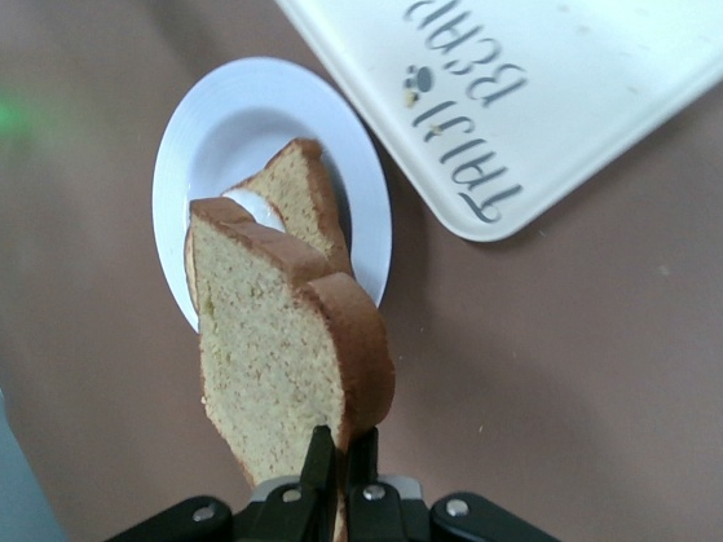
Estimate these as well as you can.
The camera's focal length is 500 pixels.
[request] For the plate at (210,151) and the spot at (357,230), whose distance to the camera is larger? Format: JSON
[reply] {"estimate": "plate at (210,151)"}
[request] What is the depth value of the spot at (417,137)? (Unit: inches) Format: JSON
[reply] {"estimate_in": 12.1}
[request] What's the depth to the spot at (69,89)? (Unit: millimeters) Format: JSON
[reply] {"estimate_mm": 513}
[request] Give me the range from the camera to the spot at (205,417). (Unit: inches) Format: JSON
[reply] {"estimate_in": 18.5}
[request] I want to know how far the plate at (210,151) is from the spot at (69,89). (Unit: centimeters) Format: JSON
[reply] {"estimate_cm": 24.2}
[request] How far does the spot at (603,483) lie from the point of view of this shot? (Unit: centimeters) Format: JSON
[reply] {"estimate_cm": 27.8}
